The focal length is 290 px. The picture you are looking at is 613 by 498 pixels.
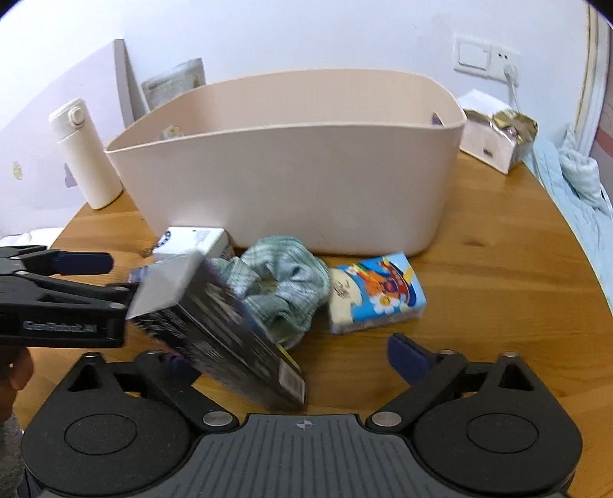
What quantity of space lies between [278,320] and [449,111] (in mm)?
202

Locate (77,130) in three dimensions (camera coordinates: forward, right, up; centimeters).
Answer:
(26.3, -31.2, 19.0)

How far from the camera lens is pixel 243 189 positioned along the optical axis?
18.2cm

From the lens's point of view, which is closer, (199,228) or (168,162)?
(168,162)

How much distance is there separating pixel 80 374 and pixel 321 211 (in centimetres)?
16.5

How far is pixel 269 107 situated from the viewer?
317 millimetres

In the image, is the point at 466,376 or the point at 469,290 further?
the point at 469,290

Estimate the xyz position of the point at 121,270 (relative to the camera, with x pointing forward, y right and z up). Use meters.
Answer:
(0.258, -0.194, -0.001)

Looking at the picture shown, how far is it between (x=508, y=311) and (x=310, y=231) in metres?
0.168

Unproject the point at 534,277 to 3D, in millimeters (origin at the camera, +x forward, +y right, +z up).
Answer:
(195, 205, -8)

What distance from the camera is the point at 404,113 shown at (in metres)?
0.281

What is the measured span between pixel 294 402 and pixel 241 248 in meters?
0.145

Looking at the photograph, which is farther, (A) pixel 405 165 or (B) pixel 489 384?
(A) pixel 405 165

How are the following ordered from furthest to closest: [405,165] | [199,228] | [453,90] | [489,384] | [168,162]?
[453,90] → [199,228] → [168,162] → [405,165] → [489,384]

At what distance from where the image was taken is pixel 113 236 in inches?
11.85

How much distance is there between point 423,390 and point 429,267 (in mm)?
169

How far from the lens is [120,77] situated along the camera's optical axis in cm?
48.6

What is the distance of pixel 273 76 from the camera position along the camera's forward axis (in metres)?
0.287

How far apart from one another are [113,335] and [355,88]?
330 millimetres

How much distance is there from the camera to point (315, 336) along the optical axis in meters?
0.189

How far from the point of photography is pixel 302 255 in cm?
18.4

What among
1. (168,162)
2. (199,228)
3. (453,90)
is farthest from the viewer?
(453,90)

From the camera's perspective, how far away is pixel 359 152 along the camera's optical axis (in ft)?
0.484
